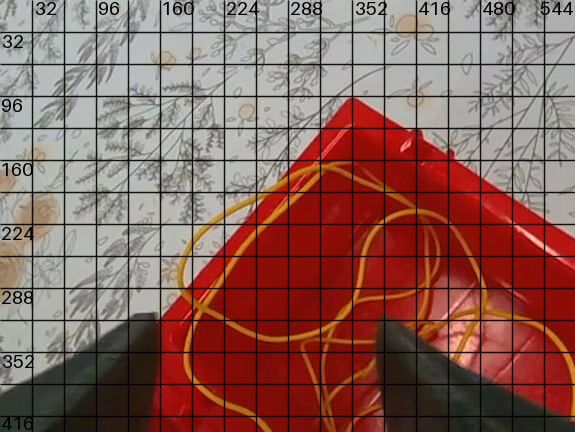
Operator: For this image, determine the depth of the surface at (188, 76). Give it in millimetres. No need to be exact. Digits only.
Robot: 344
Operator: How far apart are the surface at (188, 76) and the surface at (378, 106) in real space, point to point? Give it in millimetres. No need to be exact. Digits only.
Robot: 114
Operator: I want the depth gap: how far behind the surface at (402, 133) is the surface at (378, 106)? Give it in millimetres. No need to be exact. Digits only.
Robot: 93
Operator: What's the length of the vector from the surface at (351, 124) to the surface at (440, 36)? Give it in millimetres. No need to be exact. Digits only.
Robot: 119
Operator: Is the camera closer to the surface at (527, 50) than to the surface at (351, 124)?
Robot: No.
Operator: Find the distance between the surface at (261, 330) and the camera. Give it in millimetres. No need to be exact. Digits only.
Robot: 248
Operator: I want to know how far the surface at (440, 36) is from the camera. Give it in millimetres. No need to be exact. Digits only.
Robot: 303
